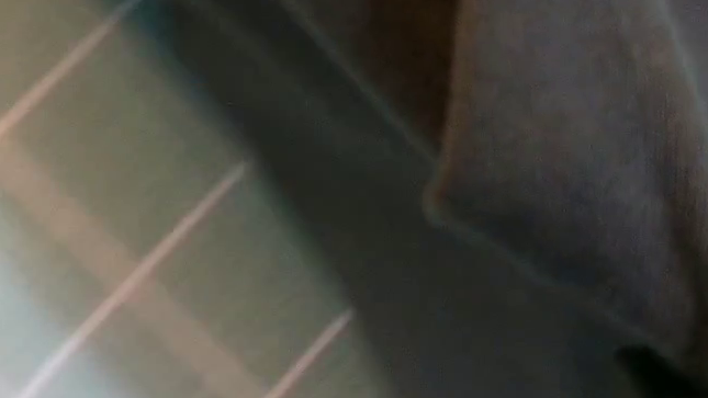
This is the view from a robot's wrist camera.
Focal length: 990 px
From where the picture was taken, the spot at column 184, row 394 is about 25.5 centimeters away.
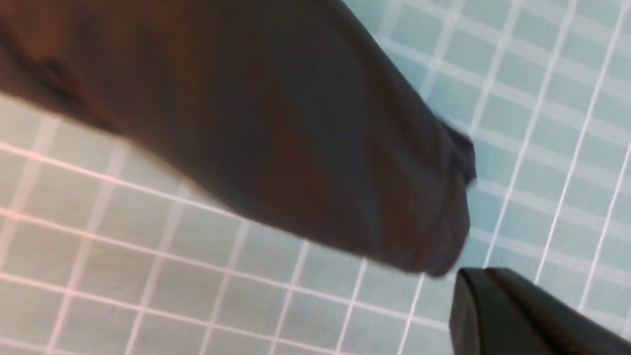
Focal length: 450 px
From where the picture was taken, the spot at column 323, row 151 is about 32.5 centimeters away.
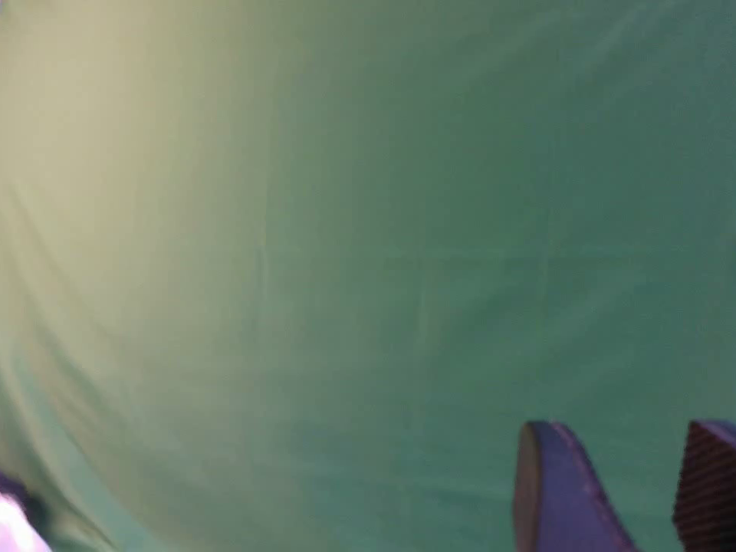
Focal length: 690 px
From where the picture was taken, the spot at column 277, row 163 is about 83.9 centimeters away.
